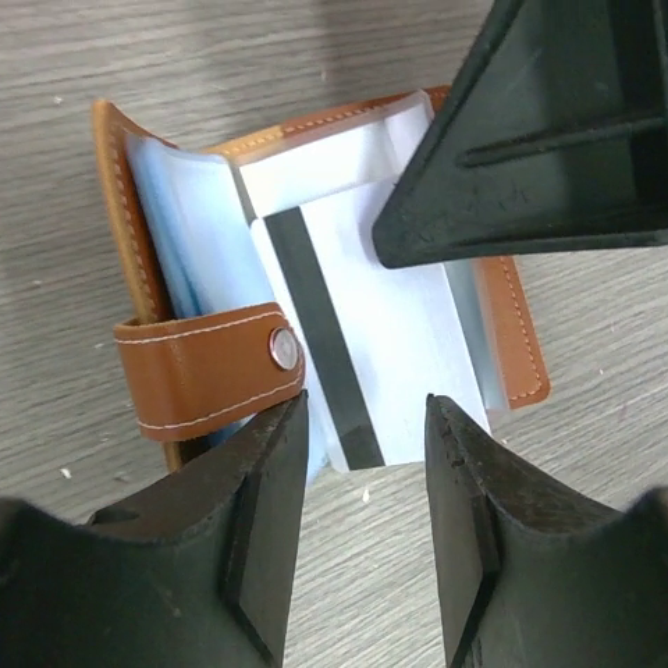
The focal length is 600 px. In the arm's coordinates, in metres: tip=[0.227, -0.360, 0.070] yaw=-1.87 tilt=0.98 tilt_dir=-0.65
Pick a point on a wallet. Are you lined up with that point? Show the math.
Wallet: pixel (208, 375)
Spot straight below the gripper: (314, 400)
Offset right in the picture ≈ -0.042 m
Offset up in the picture ≈ 0.010 m
Picture right, in the arm's axes = (cos(yaw), sin(yaw)) = (cos(-1.87), sin(-1.87)) = (-0.295, -0.956)
Picture up, in the arm's axes = (-sin(yaw), cos(yaw)) = (0.956, -0.295)
Move = offset right × picture right + offset up × picture up = -0.042 × (-0.295, -0.956) + 0.010 × (0.956, -0.295) = (0.022, 0.037) m
Goal = tip + move = (0.227, -0.360) + (0.022, 0.037) = (0.249, -0.323) m
Length of the move = √(0.022² + 0.037²) = 0.043 m
Lined up (within 0.02 m)? 0.043 ≥ 0.02, so no
